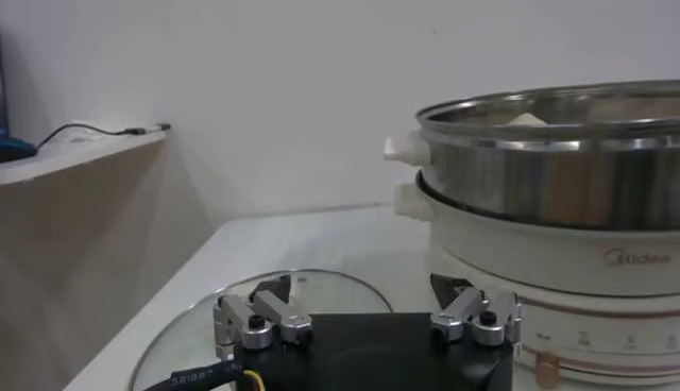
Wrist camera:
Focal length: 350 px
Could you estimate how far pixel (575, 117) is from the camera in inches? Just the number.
17.5
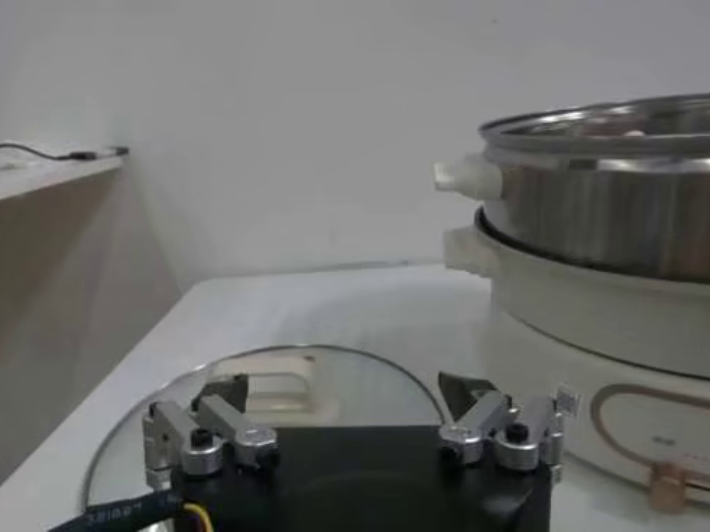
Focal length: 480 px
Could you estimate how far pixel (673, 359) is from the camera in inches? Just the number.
10.9
